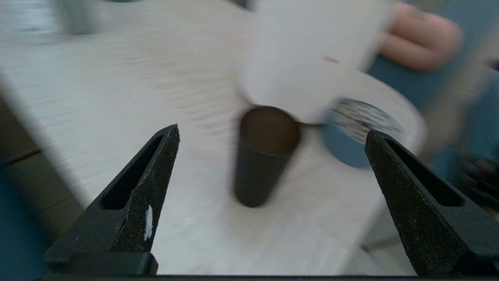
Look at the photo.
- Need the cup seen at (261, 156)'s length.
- approx. 12.5cm
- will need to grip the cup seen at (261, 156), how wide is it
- approx. 5.9cm
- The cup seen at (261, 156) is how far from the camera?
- approx. 25.6cm
